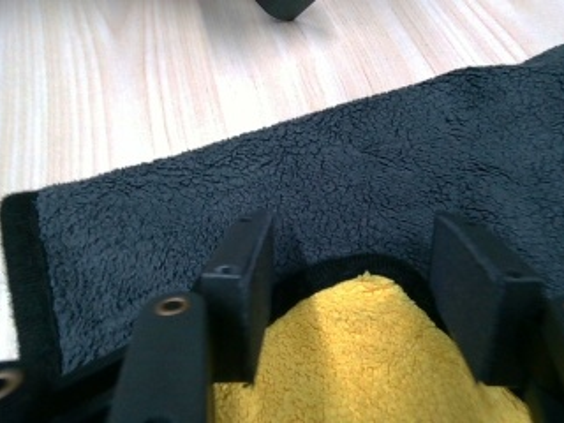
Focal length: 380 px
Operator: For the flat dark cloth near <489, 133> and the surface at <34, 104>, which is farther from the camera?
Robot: the surface at <34, 104>
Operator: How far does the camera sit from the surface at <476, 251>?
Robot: roughly 6.9 cm
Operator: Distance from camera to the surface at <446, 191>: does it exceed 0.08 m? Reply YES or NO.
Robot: YES
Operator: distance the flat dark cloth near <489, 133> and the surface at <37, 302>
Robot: roughly 14.3 cm
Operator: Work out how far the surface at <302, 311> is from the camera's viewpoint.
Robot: roughly 8.3 cm
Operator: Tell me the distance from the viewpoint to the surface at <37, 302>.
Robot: roughly 11.0 cm
